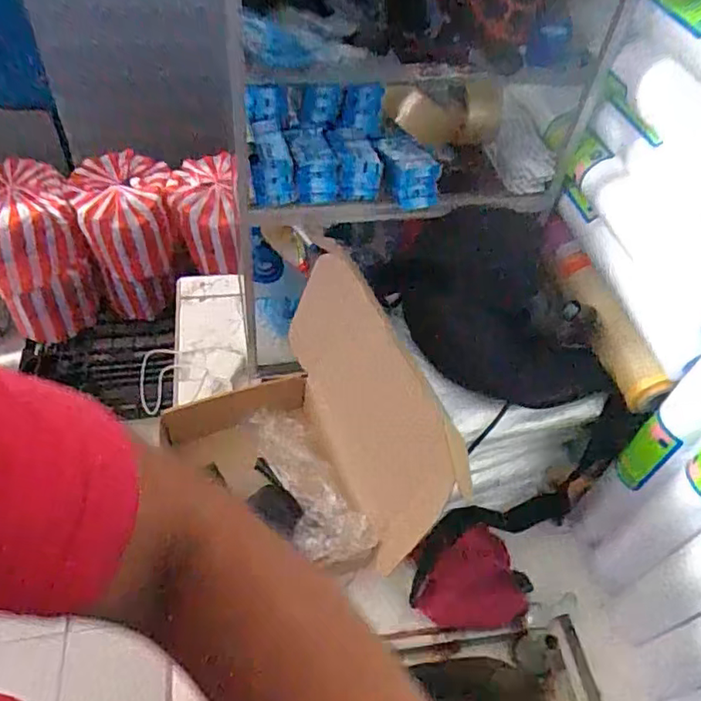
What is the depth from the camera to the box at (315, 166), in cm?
72.7
